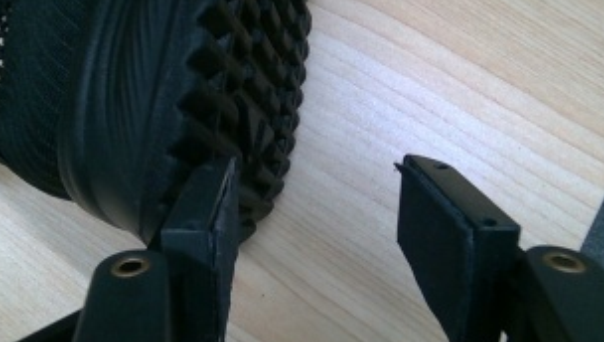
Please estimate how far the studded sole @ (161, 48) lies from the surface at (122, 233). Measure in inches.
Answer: 3.7
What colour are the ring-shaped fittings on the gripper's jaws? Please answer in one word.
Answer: Brass
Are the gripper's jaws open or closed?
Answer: They are open.
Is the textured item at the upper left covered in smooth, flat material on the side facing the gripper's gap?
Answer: No, that side has raised studs.
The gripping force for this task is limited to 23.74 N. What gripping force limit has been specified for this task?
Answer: The gripping force is limited to 23.74 N.
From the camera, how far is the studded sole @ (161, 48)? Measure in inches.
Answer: 3.5
